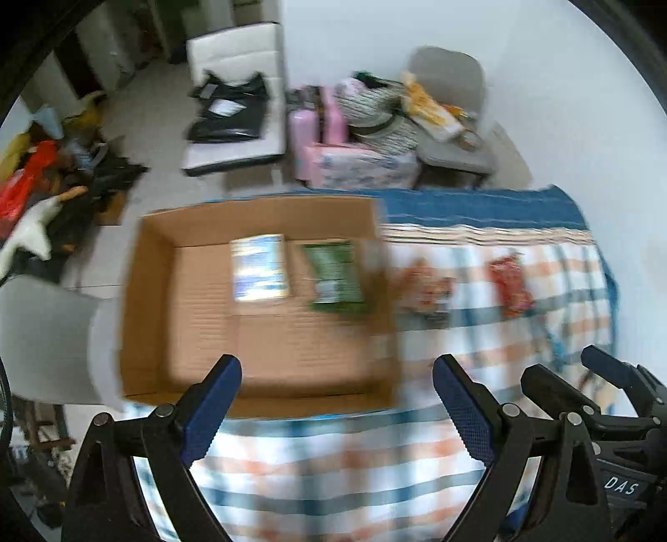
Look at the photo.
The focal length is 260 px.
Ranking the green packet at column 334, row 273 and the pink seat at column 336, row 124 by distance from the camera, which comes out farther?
pink seat
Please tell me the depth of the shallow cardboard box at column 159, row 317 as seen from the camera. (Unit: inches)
12.2
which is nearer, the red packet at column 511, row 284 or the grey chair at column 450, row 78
red packet
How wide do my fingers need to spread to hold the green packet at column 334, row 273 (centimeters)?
5.6
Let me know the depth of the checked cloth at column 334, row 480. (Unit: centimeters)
26.7
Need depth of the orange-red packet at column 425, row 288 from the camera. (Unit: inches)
12.9
